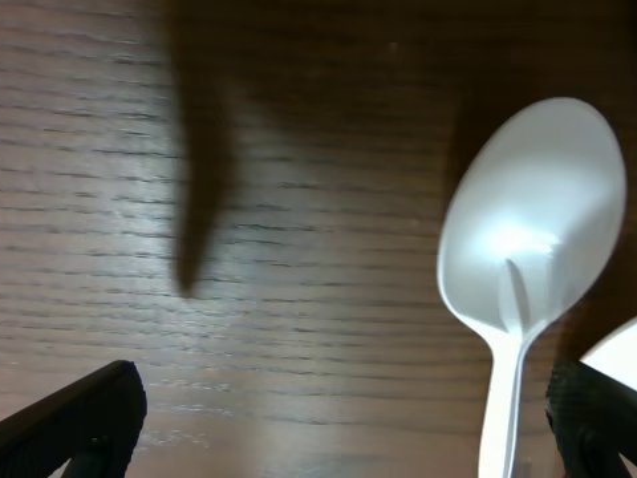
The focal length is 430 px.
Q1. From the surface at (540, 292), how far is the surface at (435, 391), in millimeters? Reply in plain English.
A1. The estimated distance from the surface at (435, 391) to the surface at (540, 292) is 49 mm.

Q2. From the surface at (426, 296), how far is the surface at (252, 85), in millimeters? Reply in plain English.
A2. The estimated distance from the surface at (252, 85) to the surface at (426, 296) is 67 mm.

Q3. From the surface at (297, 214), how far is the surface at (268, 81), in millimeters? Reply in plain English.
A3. The estimated distance from the surface at (268, 81) to the surface at (297, 214) is 30 mm.

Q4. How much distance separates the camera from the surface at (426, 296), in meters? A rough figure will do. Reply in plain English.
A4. The distance between the lens and the surface at (426, 296) is 0.11 m.

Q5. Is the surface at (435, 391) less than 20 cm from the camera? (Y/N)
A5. Y

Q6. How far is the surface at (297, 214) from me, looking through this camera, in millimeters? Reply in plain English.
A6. The surface at (297, 214) has a depth from the camera of 100 mm.

